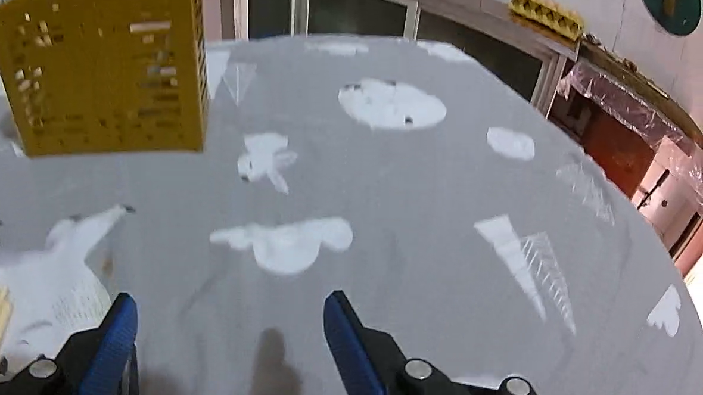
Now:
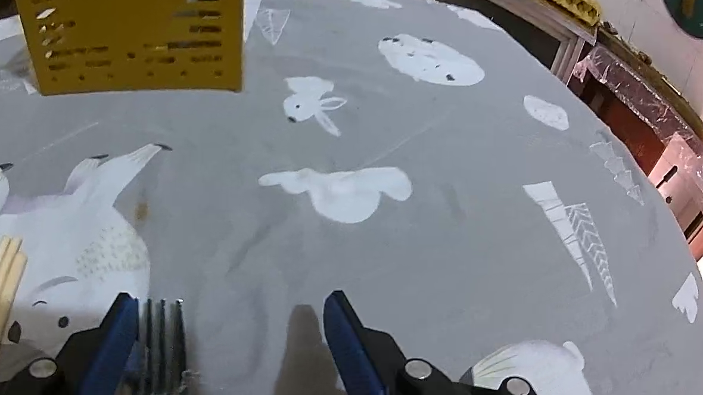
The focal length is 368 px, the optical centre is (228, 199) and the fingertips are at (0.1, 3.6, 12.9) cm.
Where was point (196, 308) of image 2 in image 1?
[149, 350]
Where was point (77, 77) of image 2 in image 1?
[57, 142]
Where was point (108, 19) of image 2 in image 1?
[81, 91]
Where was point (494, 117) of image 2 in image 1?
[451, 156]
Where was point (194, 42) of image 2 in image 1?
[156, 110]
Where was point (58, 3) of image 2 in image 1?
[36, 76]
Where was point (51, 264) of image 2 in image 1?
[32, 310]
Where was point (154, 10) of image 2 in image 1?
[121, 82]
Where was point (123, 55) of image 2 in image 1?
[96, 122]
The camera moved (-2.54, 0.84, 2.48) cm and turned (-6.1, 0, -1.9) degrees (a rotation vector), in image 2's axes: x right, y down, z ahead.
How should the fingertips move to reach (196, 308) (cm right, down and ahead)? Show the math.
Same point in image 1: (149, 350)
Lens distortion: too large to triangulate
Depth ≈ 13.5 cm
Right of the camera = (x - centre x) * depth / focal length = (196 - 228) * 13.5 / 368 = -1.2 cm
Down from the camera = (y - centre y) * depth / focal length = (308 - 199) * 13.5 / 368 = 4.0 cm
Offset = (right, down, depth) - fingertips = (-1.2, 4.0, 13.5) - (0.1, 3.6, 12.9) = (-1.3, 0.4, 0.6) cm
Between the fingers? yes
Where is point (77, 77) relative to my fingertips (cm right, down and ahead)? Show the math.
Same point in image 1: (57, 142)
Lens distortion: noticeable, but triangulation still works here
Corrected for the turn = (57, 142) rotated by (6.1, 0, 1.9) degrees = (56, 95)
Disparity in x = 56 - 77 = -21 px
Pixels from centre = 56 - 228 = -172 px
Depth = (focal length * move right - pixels from centre * move ahead) / disparity = (368 * (-2.54) - (-172) * 2.48) / (-21) = (-934.72 - (-426.56)) / (-21) = -508.16 / (-21) = 24.2 cm
Right of the camera ≈ -11.1 cm
Down from the camera ≈ -8.9 cm
Offset = (right, down, depth) - fingertips = (-11.1, -8.9, 24.2) - (0.1, 3.6, 12.9) = (-11.2, -12.5, 11.3) cm
Between the fingers? no
